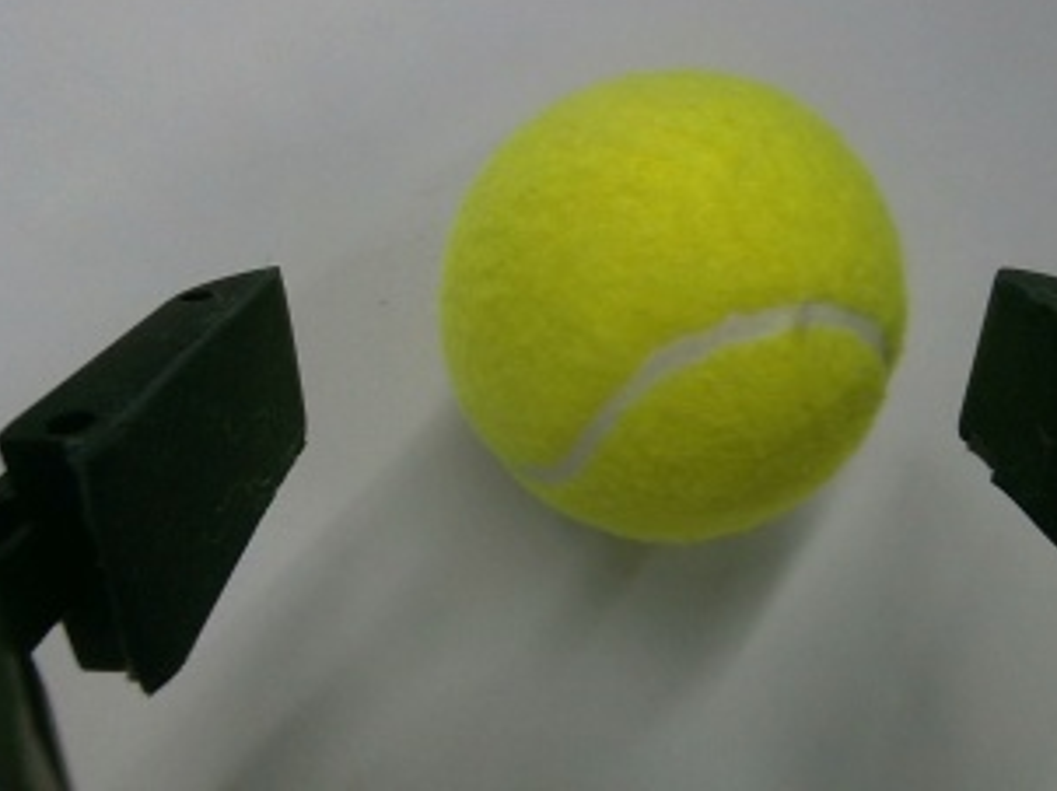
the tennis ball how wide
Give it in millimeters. 59 mm
